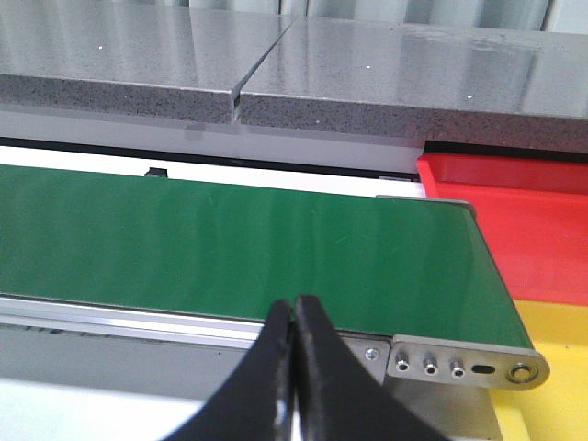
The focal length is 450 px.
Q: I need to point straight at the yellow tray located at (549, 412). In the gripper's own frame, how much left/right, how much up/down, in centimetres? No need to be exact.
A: 16 cm to the right and 15 cm down
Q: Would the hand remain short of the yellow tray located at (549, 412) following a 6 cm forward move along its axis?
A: Yes
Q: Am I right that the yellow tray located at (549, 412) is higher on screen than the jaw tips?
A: No
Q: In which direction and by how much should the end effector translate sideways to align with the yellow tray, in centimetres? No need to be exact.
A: 16 cm to the right
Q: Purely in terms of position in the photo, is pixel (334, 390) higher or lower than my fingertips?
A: Lower
